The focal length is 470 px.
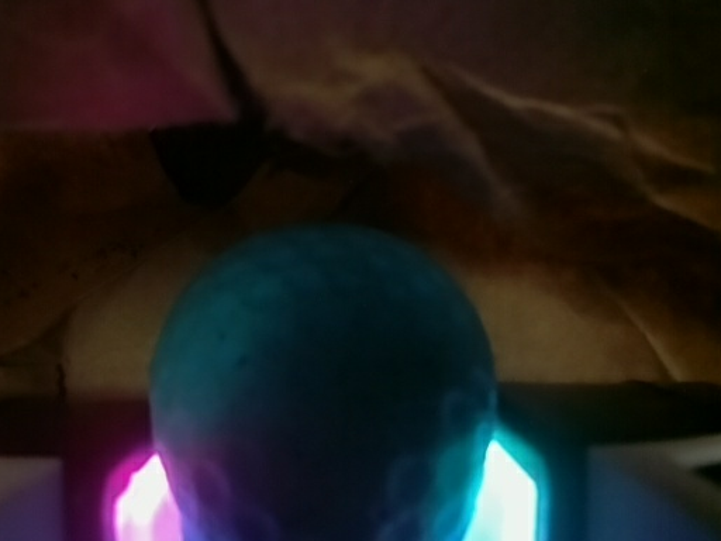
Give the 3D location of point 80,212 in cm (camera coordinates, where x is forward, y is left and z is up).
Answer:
(7.1, 4.6, 1.0)

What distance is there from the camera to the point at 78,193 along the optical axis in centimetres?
7.0

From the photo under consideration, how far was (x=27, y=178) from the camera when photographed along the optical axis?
0.216 feet

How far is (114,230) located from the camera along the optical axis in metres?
0.07

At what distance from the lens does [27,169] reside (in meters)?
0.07

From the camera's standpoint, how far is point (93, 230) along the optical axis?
0.07 m

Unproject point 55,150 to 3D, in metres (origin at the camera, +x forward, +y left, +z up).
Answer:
(0.066, 0.047, 0.019)

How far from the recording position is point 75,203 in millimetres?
70

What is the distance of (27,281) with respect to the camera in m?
0.07

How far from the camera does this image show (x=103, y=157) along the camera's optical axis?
2.74 inches

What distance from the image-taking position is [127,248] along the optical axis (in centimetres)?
7.3
